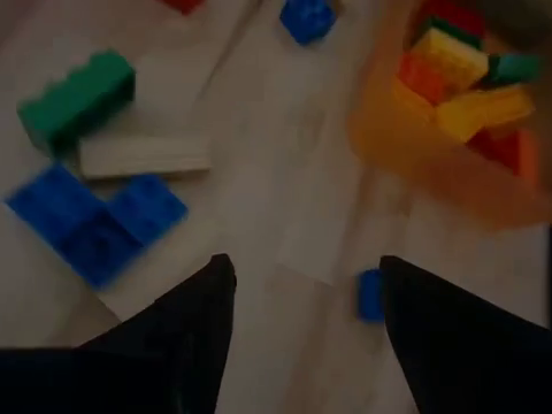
Question: Can you tell how far the small blue brick @ 368,294 is from the camera in millimeters? Just the number.
Answer: 245

Question: Is the spot at 359,366 nearer to the point the photo was taken from than the green brick @ 76,98? Reply YES or NO.
Answer: NO

Question: If I'm looking through this camera, how far away is the tan block @ 142,155 in millimeters? Just the number.
Answer: 217

Question: Could you estimate how far the spot at 153,79 is from the camera in millimeters? Just the number.
Answer: 253

Question: camera to the spot at 198,321 distance pls
Answer in millimeters. Just the number.
Answer: 70

